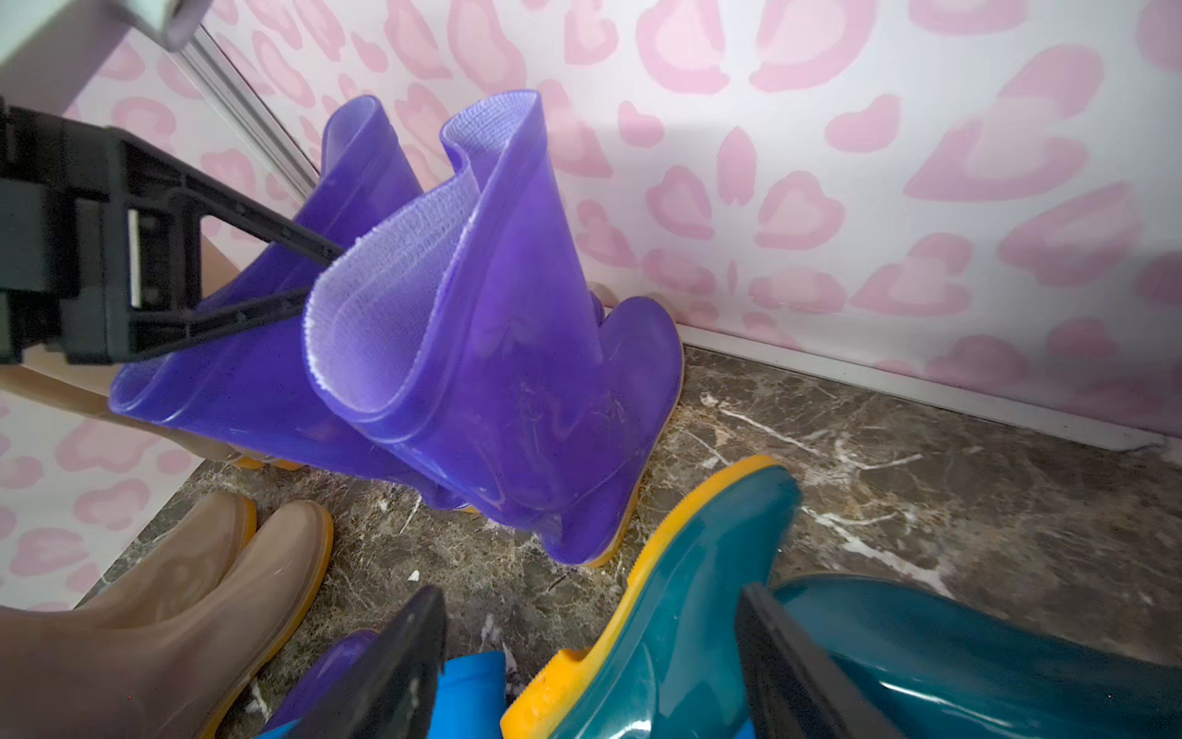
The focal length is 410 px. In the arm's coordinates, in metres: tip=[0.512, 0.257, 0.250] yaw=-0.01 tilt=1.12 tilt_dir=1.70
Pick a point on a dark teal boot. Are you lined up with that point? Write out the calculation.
Dark teal boot: pixel (672, 609)
Where the gripper would land if lowered vertically: (672, 662)
Error right in the image ≈ 0.004 m
Error up in the image ≈ 0.023 m
Image right, in the arm's axes = (cos(yaw), sin(yaw)) = (cos(-0.01), sin(-0.01)) = (1.000, -0.010)
Image up, in the arm's axes = (-sin(yaw), cos(yaw)) = (0.010, 1.000)
Move = error right × image right + error up × image up = 0.004 × (1.000, -0.010) + 0.023 × (0.010, 1.000) = (0.004, 0.023) m
New position = tip + move = (0.512, 0.257) + (0.004, 0.023) = (0.516, 0.280) m
Distance to move = √(0.004² + 0.023²) = 0.023 m
Lined up (within 0.02 m)? 0.023 ≥ 0.02, so no
